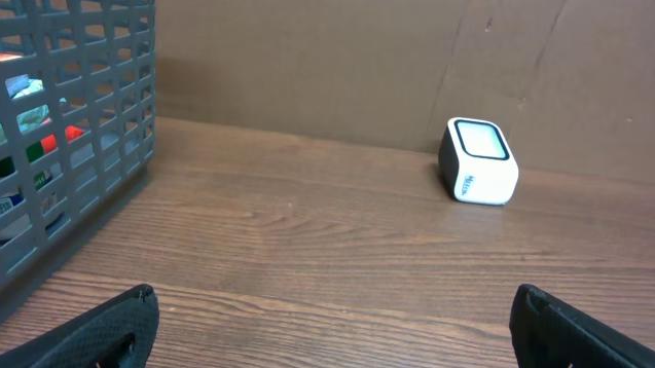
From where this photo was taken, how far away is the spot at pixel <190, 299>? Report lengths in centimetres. Maybe 28.6 centimetres.
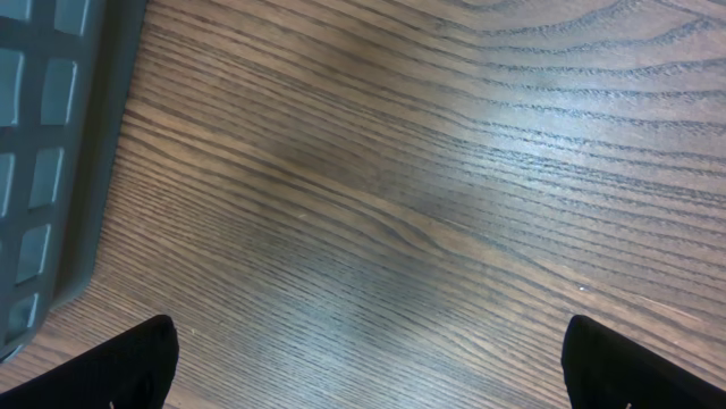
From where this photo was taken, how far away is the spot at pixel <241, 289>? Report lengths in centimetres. Maybe 21.2 centimetres.
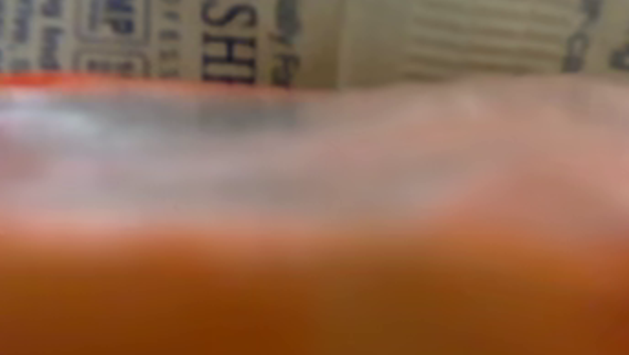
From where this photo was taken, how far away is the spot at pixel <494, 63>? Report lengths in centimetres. Maybe 10.3 centimetres.
